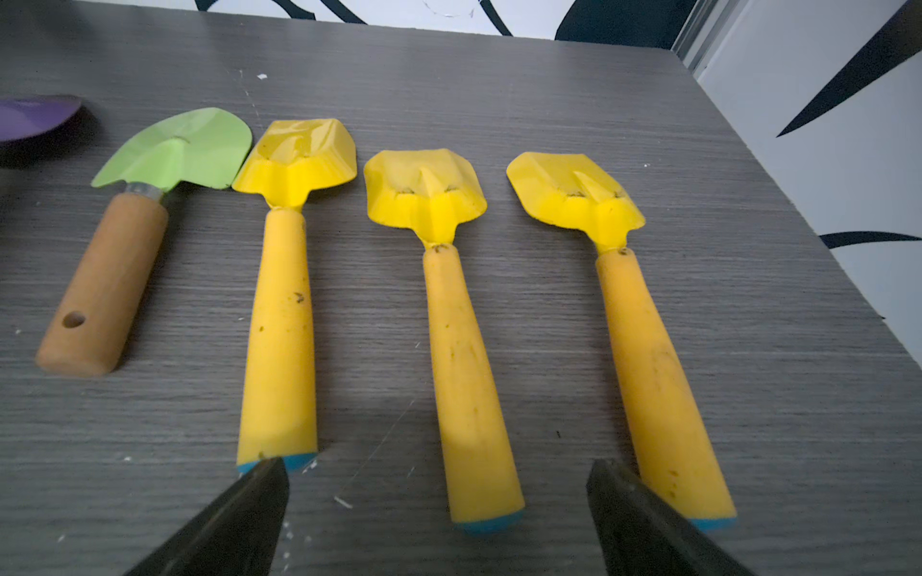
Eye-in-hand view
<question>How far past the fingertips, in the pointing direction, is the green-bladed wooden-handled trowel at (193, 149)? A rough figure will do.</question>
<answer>About 14 cm.</answer>
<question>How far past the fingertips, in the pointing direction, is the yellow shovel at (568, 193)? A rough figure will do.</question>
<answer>About 11 cm.</answer>
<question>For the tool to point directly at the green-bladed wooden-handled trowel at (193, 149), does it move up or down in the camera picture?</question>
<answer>Up.</answer>
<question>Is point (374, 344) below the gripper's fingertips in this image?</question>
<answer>No.</answer>
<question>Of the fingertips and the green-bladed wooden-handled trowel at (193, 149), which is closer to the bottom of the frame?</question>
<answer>The fingertips.</answer>
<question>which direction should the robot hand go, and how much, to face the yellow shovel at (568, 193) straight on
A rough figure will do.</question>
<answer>6 cm to the right; 5 cm up.</answer>
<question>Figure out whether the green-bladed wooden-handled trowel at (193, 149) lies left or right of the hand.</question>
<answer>Left.</answer>
